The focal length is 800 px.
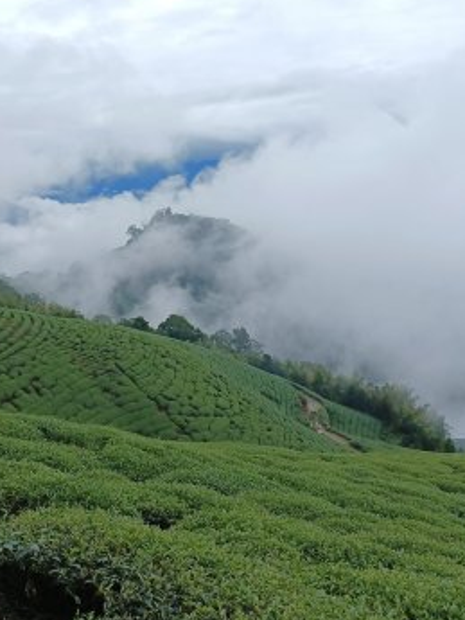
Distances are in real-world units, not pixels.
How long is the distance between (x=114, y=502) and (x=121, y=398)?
109 ft

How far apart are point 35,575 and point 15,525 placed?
785 mm

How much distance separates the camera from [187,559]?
6.84 meters

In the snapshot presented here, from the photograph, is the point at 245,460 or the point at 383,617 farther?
the point at 245,460

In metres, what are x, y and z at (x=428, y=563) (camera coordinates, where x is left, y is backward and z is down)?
(-2.31, -10.08, 2.99)

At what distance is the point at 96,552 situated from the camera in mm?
6635

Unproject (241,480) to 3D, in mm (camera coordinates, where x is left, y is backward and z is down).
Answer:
(-136, -14633, 3010)

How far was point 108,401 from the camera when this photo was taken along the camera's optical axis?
42.4 metres

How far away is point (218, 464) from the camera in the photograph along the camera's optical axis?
633 inches

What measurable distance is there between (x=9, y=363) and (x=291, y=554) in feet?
118

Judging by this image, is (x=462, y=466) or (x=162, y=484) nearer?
(x=162, y=484)

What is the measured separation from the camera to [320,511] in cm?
1298

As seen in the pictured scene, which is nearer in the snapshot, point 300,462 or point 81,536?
point 81,536

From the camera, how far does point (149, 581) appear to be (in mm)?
6258

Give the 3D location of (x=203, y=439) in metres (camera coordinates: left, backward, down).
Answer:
(1.56, -42.68, 6.72)

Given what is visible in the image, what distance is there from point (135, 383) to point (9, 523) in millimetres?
38362

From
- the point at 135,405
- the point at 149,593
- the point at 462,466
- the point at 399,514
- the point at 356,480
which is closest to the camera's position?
the point at 149,593

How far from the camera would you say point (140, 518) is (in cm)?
1005

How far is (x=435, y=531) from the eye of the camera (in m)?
13.3

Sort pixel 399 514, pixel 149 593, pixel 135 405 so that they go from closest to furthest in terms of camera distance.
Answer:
1. pixel 149 593
2. pixel 399 514
3. pixel 135 405

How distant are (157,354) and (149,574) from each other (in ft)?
149

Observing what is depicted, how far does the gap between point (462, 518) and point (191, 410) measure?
1181 inches

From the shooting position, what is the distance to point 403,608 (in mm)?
7667
